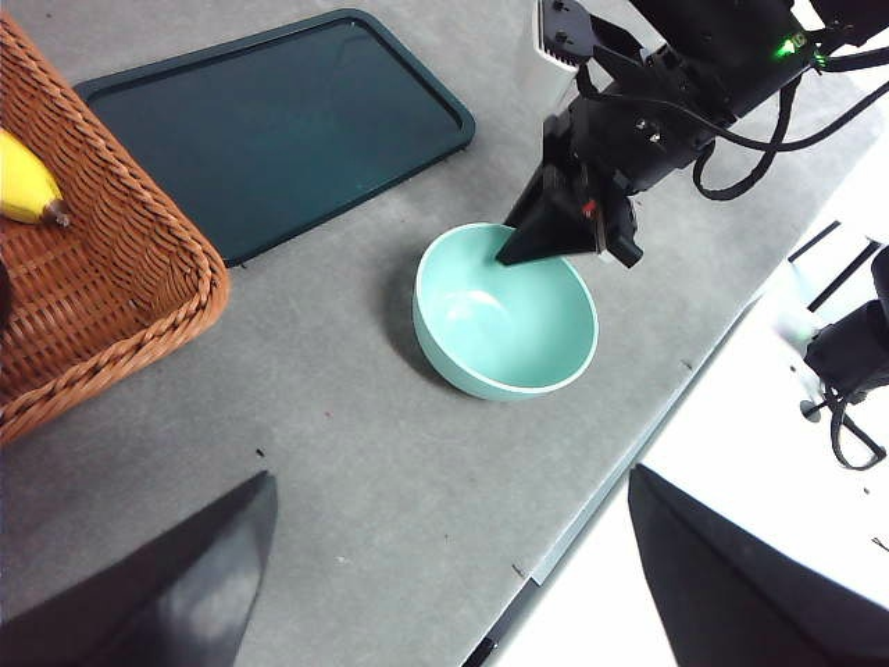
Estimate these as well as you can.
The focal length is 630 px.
> Looking at the image, are the gripper's fingertips to the left or to the right of the teal bowl at (507, 332)?
Left
> Does the yellow banana at (32, 200) need to move down or up in the image so that it reaches the teal bowl at (507, 332)?
Down
> If the dark tray at (270, 131) stays put, which way does the teal bowl at (507, 332) go to reach it, right or left?
Left
> Horizontally speaking, would a leftward step take the gripper away from the yellow banana at (32, 200)? Return a boolean.
False
> Is the basket at (113, 291) located at a straight-line distance greater than 60 cm from the gripper's fingertips? Return a boolean.
False
